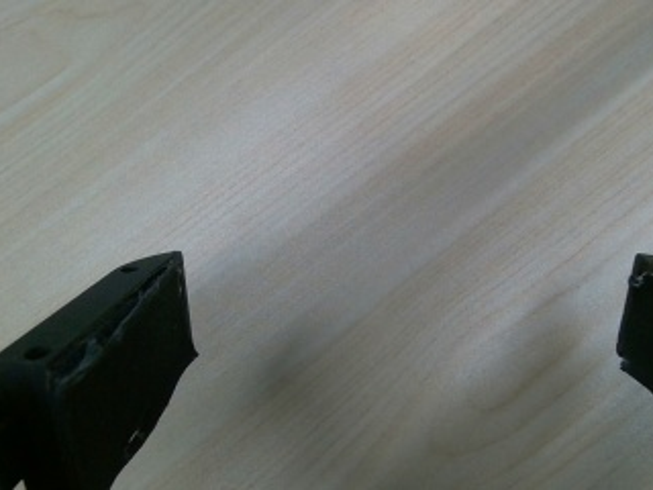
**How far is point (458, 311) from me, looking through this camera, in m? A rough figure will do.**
0.11

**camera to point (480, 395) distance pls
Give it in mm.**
108

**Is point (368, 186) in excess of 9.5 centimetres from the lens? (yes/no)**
yes

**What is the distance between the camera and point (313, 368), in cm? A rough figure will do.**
12

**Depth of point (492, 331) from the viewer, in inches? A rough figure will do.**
4

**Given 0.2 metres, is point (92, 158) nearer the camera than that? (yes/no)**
yes

